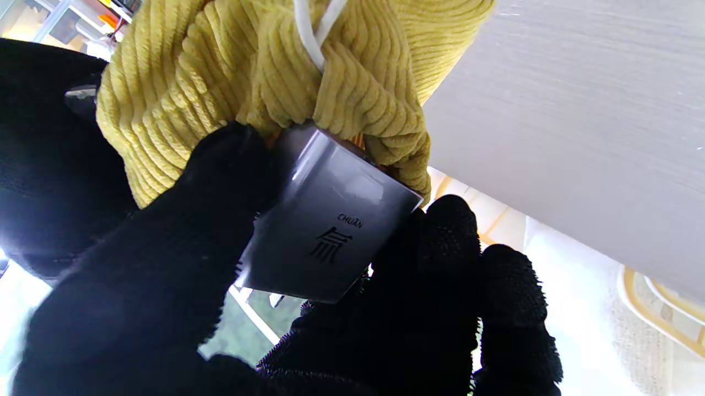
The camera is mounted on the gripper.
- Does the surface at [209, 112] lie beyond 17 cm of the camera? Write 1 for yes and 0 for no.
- 0
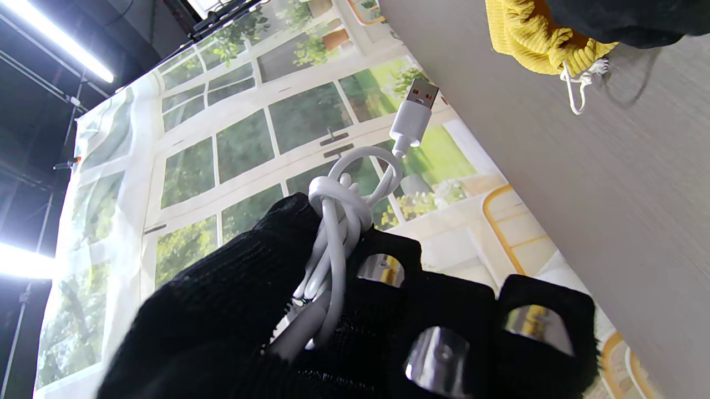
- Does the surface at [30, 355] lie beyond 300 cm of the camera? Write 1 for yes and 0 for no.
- 0
